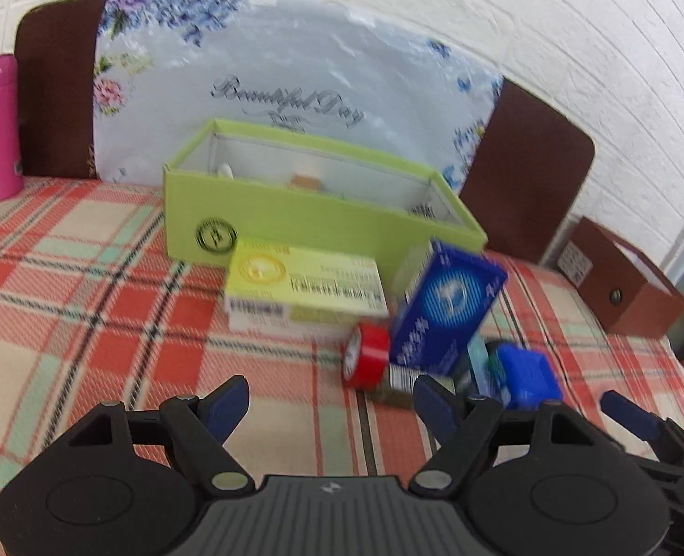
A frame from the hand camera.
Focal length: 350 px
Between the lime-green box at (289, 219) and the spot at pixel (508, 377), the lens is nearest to the spot at pixel (508, 377).
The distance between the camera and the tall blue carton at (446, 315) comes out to 22.4 centimeters.
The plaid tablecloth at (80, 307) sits 21.2 centimeters from the camera.
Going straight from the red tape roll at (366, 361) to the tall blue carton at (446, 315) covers 6.2 centimeters.
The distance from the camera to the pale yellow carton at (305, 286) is 24.9 centimeters.
